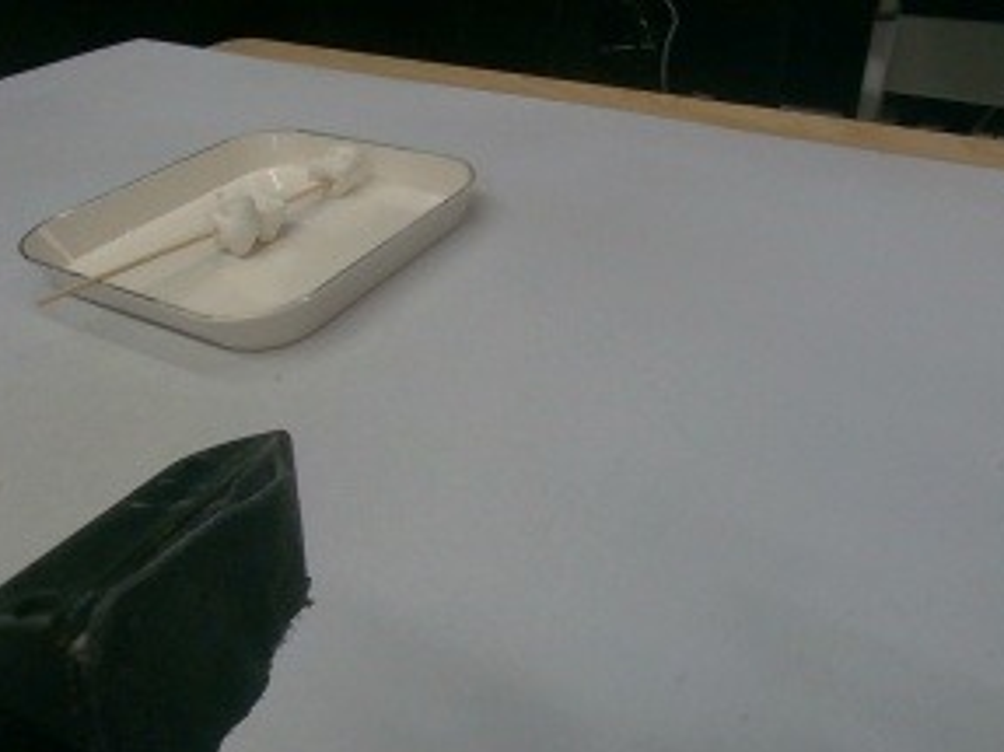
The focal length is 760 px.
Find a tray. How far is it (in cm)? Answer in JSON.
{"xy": [383, 246], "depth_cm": 29.3}
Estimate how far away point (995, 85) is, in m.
1.531
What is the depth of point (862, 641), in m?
0.178
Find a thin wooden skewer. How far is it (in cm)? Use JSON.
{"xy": [131, 264], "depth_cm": 32.2}
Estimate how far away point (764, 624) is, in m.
0.183
